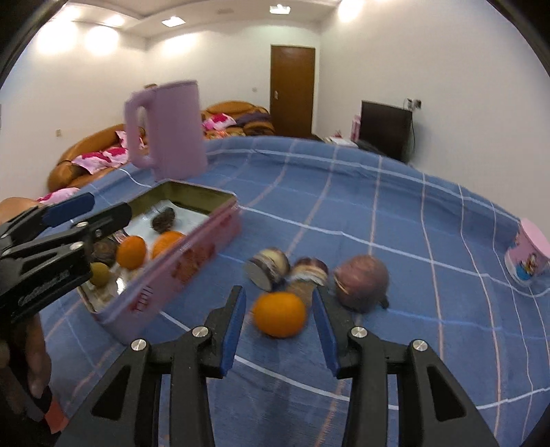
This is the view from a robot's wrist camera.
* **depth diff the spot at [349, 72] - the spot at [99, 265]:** 191 cm.
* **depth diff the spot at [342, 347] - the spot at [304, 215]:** -22 cm.
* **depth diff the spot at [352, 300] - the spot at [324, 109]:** -316 cm.
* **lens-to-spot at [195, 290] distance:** 19 cm.
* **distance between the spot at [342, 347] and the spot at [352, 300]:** 9 cm.
